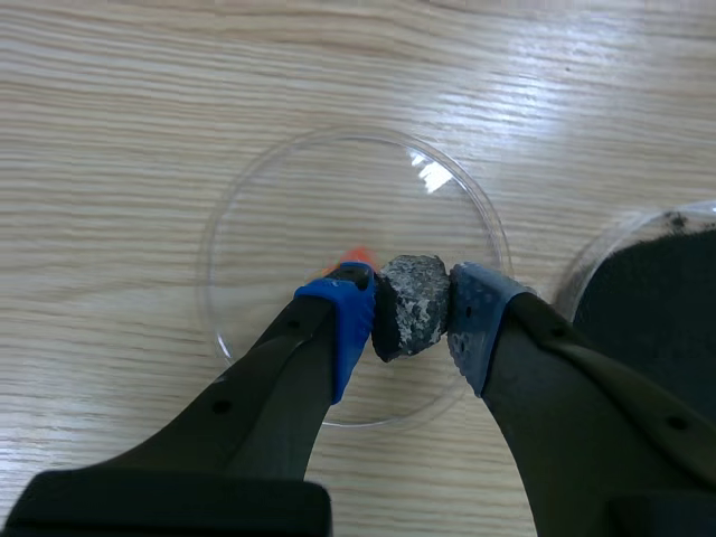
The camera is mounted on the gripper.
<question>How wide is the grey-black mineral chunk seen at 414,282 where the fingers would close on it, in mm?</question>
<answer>About 22 millimetres across.</answer>
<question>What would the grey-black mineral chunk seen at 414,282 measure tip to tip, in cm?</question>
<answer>I make the grey-black mineral chunk seen at 414,282 about 3.2 centimetres.</answer>
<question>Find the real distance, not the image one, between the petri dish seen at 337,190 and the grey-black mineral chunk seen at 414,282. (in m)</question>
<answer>Somewhere around 0.038 metres.</answer>
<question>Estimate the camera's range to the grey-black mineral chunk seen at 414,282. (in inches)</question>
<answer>That's 5.4 inches.</answer>
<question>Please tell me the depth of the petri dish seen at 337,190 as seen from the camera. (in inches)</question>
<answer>The camera is 5.6 inches from the petri dish seen at 337,190.</answer>
